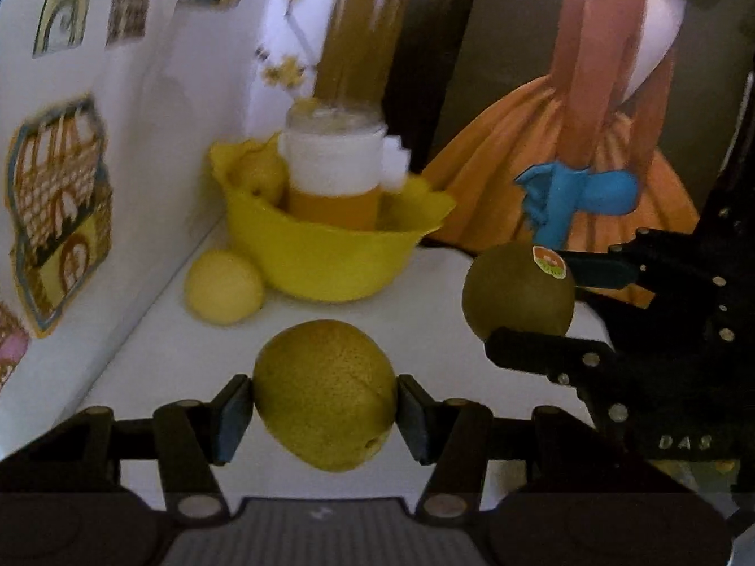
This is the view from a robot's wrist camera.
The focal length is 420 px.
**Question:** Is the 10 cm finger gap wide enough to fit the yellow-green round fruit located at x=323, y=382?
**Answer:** yep

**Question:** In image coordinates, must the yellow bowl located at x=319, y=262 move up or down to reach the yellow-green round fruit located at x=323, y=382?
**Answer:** down

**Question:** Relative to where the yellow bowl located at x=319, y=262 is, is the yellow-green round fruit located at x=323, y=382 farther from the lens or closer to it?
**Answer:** closer

